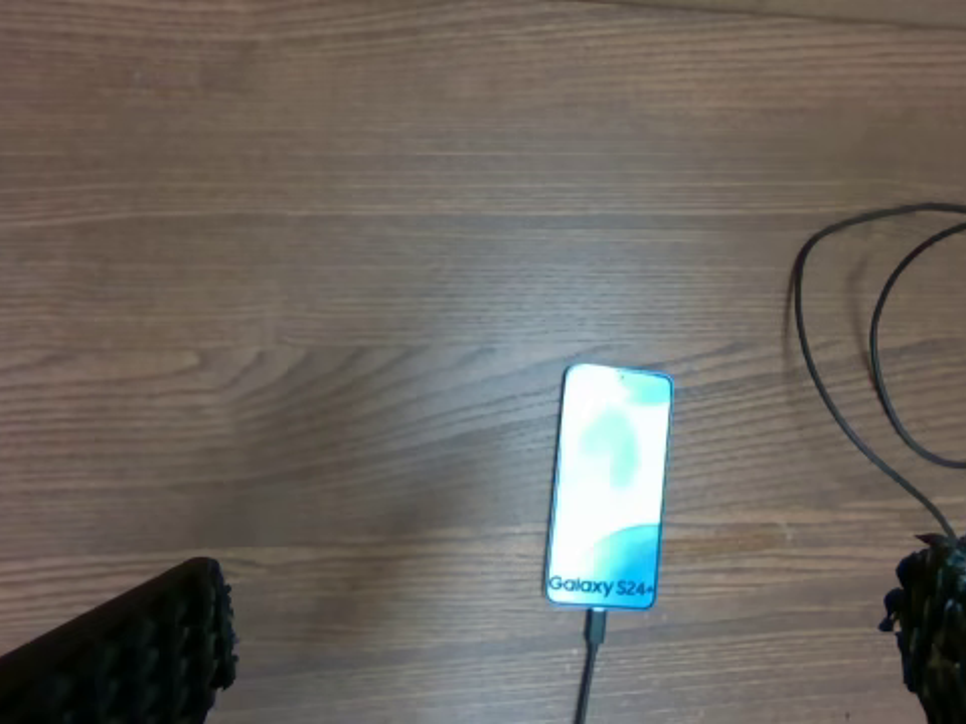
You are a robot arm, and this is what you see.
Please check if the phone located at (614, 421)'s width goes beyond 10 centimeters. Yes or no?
no
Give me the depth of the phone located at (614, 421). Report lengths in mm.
445 millimeters
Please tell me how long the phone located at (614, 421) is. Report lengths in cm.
16 centimeters
